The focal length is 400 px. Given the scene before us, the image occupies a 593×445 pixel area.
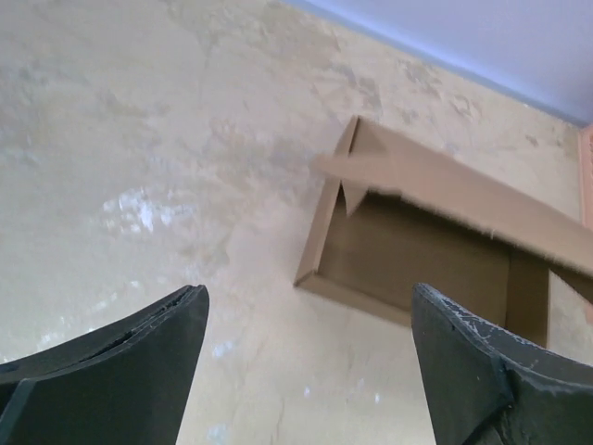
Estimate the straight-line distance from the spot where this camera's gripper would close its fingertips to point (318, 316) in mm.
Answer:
255

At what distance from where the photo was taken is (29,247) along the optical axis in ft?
1.16

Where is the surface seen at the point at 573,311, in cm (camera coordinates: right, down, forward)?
(35.5, 11.5, 47.9)

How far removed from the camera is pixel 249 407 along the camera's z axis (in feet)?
1.14

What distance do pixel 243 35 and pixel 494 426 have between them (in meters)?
0.52

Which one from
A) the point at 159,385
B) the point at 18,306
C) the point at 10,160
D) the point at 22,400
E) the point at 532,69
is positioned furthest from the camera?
the point at 532,69

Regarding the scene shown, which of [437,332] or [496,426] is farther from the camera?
[437,332]

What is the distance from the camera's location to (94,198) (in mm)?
381

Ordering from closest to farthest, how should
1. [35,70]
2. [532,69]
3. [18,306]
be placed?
[18,306] < [35,70] < [532,69]

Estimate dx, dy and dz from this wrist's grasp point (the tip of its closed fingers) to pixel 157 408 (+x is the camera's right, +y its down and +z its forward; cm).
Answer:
(-4.1, 2.2, -4.1)

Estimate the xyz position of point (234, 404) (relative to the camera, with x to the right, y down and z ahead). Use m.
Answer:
(-0.053, 0.157, 0.347)

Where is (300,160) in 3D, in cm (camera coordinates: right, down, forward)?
(0.6, -7.0, 45.5)

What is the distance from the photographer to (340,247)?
428 mm

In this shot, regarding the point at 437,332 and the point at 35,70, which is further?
the point at 35,70

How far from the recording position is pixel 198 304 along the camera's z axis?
0.455ft

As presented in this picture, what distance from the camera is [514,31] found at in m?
0.54

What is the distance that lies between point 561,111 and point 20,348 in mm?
778

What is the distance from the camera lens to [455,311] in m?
0.11

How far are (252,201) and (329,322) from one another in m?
0.15

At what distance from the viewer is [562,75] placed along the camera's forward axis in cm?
58.9

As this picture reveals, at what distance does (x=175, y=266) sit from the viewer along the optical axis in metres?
0.38

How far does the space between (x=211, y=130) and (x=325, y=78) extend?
0.562 ft

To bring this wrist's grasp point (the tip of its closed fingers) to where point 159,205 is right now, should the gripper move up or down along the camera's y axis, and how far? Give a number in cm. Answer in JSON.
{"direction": "up", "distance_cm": 4.3}

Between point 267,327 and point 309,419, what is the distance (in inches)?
3.57

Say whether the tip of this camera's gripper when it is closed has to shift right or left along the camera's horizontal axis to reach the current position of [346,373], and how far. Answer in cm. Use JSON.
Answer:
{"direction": "right", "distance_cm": 4.4}

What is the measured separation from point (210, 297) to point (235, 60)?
28.4 cm

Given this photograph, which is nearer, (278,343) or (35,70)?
(278,343)
